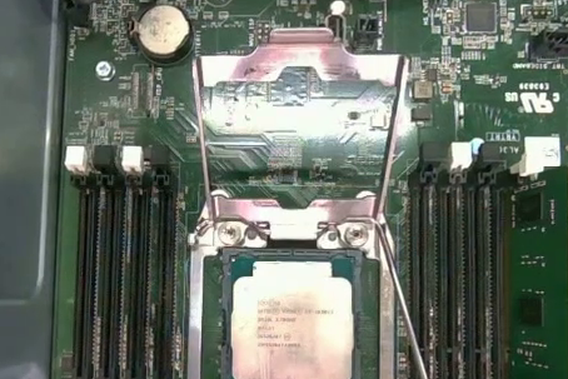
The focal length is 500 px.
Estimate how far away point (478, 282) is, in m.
0.181
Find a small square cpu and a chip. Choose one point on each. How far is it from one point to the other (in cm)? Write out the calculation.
Small square cpu: pixel (290, 303), depth ≈ 17.8 cm
Chip: pixel (479, 13), depth ≈ 19.0 cm
Difference across the image ≈ 13.4 cm
Depth difference = 19.0 − 17.8 = 1.2 cm
Total distance = √(difference across the image² + depth difference²) = √(13.4² + 1.2²) = 13.5 cm
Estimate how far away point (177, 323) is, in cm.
18.6
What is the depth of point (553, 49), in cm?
18.2
